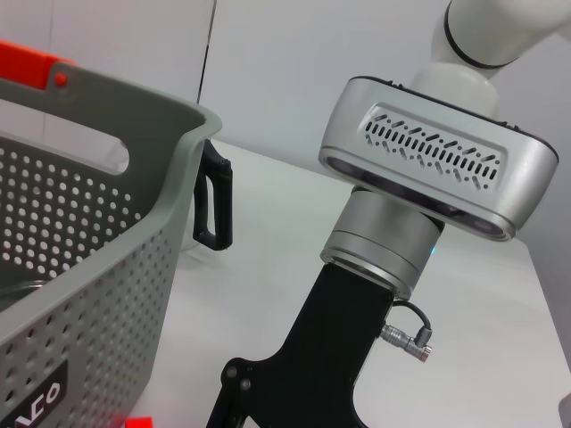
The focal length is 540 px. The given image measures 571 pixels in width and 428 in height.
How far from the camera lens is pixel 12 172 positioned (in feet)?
1.271

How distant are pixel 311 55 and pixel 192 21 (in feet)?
0.637

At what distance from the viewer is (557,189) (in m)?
0.867

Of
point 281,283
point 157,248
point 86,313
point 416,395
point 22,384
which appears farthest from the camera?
point 281,283

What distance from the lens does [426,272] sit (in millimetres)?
676

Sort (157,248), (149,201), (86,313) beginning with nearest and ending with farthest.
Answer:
1. (86,313)
2. (157,248)
3. (149,201)

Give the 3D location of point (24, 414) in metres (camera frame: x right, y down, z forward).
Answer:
(-0.095, 0.074, 0.205)

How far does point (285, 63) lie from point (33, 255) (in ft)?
1.955

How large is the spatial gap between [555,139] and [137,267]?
768mm

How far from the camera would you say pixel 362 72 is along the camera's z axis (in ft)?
2.862

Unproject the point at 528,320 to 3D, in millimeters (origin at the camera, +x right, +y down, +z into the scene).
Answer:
(285, 118, 628)

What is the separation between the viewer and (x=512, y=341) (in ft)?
1.887

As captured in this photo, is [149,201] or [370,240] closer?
[370,240]

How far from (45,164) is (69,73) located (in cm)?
6.7

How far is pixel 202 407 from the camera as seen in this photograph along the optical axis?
38.0cm

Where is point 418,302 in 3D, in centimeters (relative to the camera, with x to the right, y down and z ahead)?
(15.3, 9.4, 60.0)

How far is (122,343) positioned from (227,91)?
710 millimetres

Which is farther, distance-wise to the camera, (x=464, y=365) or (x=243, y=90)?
(x=243, y=90)

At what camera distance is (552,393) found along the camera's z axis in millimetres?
503

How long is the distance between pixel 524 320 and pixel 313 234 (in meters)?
0.263

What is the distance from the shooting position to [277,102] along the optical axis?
92.2 cm

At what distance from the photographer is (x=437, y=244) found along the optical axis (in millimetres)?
768

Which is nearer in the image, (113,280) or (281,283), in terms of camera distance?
(113,280)
